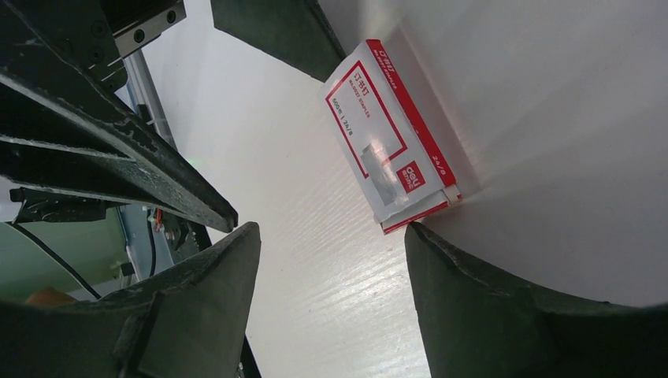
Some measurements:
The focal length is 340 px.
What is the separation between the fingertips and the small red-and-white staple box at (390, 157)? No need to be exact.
Looks like 4 centimetres.
